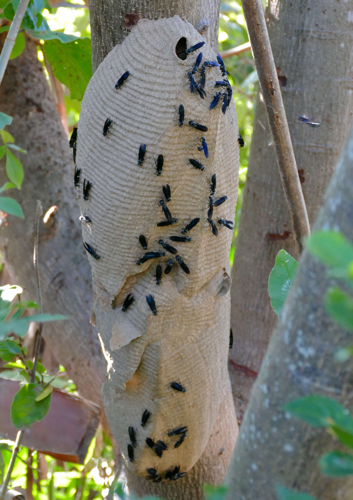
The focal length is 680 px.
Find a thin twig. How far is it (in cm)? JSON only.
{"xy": [37, 287], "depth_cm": 85.3}
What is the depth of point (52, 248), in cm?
106.6
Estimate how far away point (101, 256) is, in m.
0.747
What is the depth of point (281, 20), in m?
0.952
